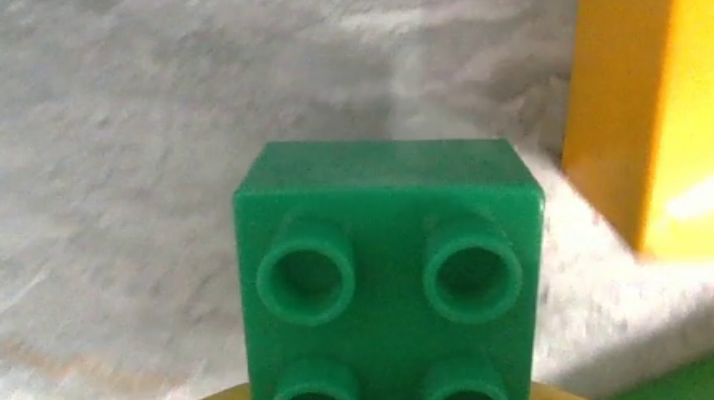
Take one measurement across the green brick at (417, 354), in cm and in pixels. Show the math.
Physical size ≈ 3.1 cm
Endpoints: (248, 354), (531, 354)
Apparent size = 531 - 248 = 283 px
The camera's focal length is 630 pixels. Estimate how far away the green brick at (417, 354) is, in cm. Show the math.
Depth = focal length · physical size / apparent size = 630 · 3.1 / 283 = 6.9 cm
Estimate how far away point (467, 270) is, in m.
0.07
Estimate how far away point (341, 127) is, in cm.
10.0
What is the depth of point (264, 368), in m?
0.07
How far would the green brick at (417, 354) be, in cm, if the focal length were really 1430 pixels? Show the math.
Depth = focal length · physical size / apparent size = 1430 · 3.1 / 283 = 15.7 cm
